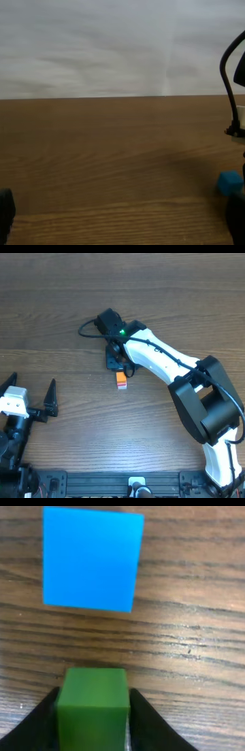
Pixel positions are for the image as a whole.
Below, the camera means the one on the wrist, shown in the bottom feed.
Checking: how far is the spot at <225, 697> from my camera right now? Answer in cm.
11.1 cm
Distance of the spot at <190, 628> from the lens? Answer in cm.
9.8 cm
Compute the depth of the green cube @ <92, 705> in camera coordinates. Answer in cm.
7.6 cm
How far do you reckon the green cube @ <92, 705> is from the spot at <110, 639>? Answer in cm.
3.1 cm
